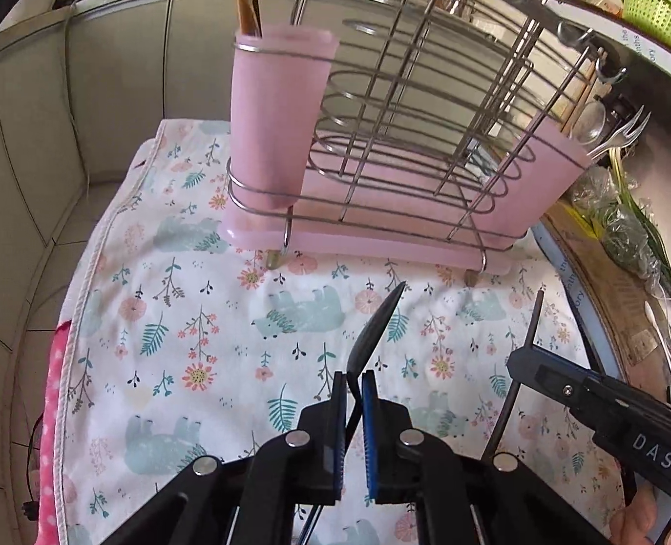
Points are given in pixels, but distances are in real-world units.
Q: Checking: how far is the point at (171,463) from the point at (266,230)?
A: about 6.6 in
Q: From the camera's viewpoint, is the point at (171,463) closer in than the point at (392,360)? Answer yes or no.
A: yes
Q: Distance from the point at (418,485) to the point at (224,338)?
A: about 6.3 in
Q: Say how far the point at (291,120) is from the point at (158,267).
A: about 5.9 in
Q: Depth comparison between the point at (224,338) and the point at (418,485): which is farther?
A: the point at (224,338)
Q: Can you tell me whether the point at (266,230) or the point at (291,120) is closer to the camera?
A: the point at (291,120)
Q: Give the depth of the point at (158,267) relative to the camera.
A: about 8.3 in
